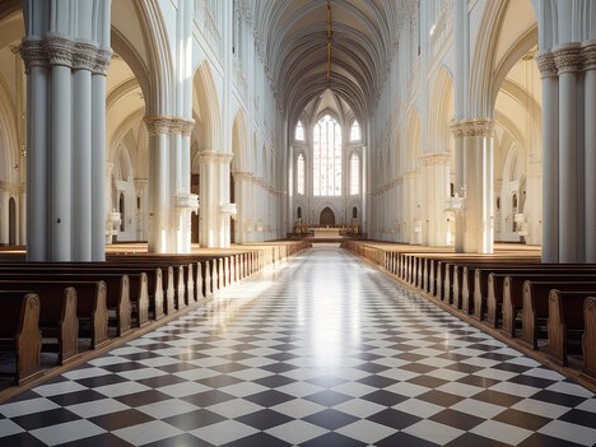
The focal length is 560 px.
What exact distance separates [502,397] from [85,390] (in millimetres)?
3732

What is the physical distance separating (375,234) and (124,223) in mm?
22442

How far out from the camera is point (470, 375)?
5.61 meters

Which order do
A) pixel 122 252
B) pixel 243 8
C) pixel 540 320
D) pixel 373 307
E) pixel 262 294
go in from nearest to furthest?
pixel 540 320 < pixel 373 307 < pixel 262 294 < pixel 122 252 < pixel 243 8

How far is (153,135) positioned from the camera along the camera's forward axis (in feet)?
57.7

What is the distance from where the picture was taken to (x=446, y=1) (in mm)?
20918

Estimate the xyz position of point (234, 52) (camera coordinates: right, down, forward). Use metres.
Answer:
(-3.15, -8.56, 28.43)

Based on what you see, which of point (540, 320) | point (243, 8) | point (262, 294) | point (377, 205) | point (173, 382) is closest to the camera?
point (173, 382)

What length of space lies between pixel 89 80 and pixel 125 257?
393 centimetres

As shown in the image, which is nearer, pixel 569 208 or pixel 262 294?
pixel 569 208

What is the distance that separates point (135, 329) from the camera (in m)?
8.09

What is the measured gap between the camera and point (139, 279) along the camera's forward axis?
27.3 feet

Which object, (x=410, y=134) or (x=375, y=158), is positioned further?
(x=375, y=158)

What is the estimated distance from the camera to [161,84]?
17.3 m

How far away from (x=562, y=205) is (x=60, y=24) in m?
10.5

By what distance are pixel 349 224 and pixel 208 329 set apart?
58.4 m

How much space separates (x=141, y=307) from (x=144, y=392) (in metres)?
3.38

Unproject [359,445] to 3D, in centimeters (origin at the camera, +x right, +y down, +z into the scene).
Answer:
(42, 150, 378)

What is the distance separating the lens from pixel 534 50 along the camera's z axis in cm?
2120

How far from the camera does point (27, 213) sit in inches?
447

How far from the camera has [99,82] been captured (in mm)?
12060

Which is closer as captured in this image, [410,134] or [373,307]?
[373,307]

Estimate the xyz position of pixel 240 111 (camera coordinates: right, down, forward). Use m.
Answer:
(-3.09, -6.00, 30.33)
